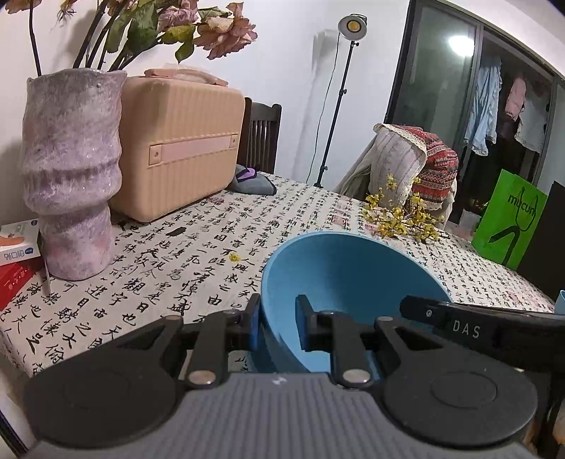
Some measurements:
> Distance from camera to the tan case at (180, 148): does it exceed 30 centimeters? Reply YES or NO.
YES
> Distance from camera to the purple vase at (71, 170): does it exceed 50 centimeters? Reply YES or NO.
NO
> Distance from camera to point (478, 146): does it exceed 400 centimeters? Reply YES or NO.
NO
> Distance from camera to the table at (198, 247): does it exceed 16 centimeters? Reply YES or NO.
YES
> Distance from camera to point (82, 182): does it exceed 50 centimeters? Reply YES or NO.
NO
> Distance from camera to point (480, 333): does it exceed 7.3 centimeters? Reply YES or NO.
YES
